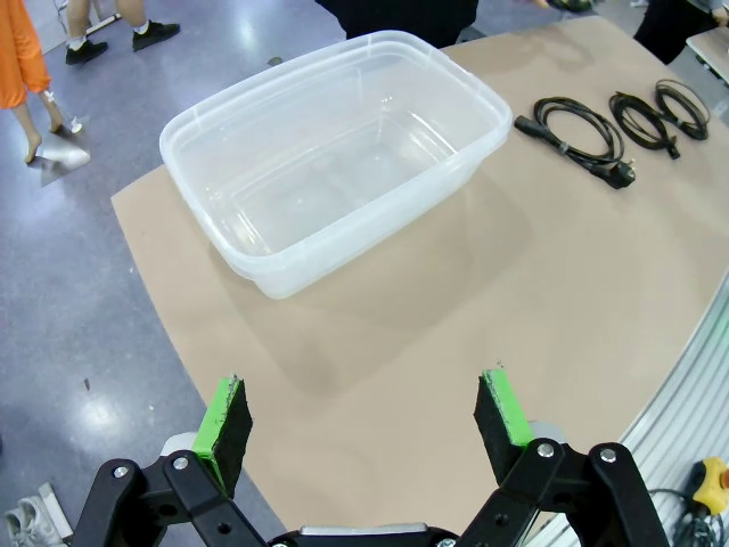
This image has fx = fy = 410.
Input: Pick the nearer of pixel (396, 133) and pixel (231, 174).
Output: Pixel (231, 174).
Input: Please tell me the depth of pixel (150, 370) as seen from the camera.
Output: 1236 millimeters.
Input: Checking: how far is pixel (286, 385) from my camera right now?
Output: 381 millimeters.
Input: What's the distance between pixel (150, 370) and pixel (319, 480)?
Output: 1119 millimeters.
Input: Report the depth value at pixel (551, 522).
Output: 463 millimeters.
